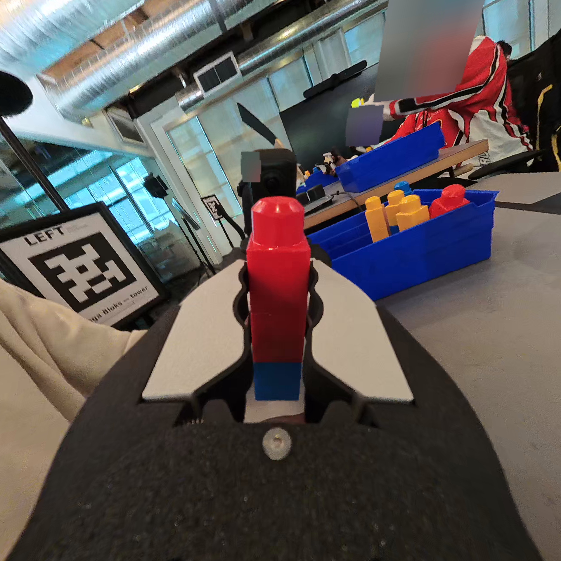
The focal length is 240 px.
Of pixel <383, 345> and the red block near <449, 200>, the lower depth value goes to pixel <383, 345>.
The range from the camera to pixel <471, 116> is 94.2 centimeters.
From the viewpoint of this photo, pixel <236, 36> is 357.2 centimeters away.
